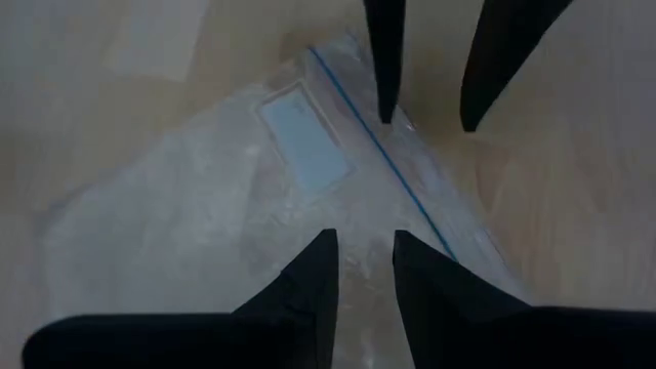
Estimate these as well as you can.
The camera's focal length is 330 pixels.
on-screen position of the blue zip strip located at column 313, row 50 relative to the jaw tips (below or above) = above
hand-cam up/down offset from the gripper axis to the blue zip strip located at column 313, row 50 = 0.060m up
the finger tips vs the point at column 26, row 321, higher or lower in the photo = higher
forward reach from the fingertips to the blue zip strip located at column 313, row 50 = 0.072m
